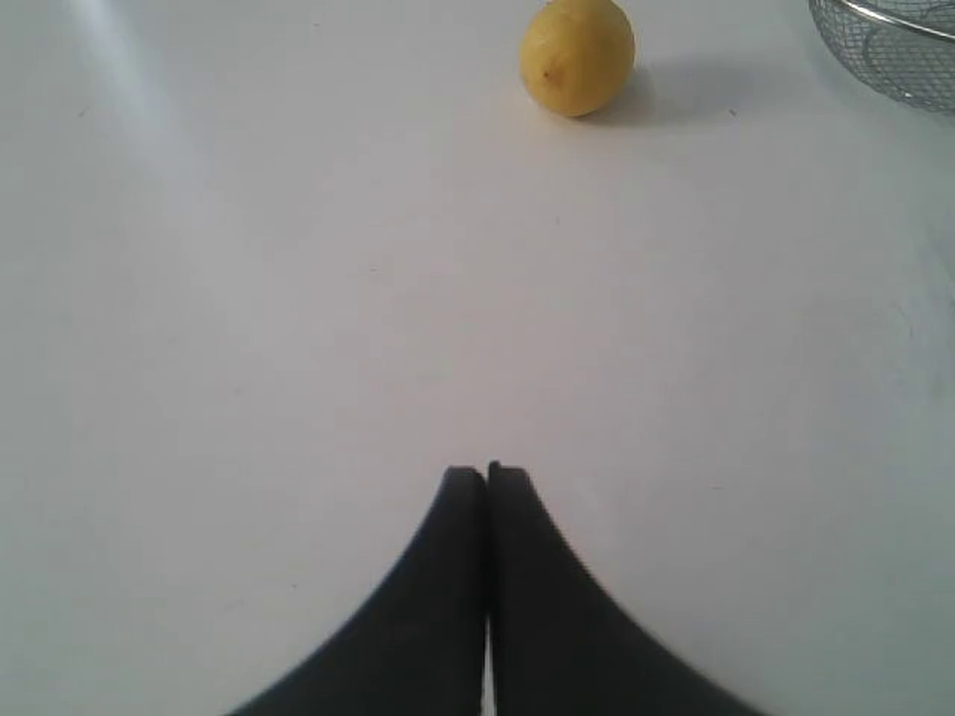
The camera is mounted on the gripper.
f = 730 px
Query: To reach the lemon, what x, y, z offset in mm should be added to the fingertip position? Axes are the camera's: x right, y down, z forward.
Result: (47, -159, 229)
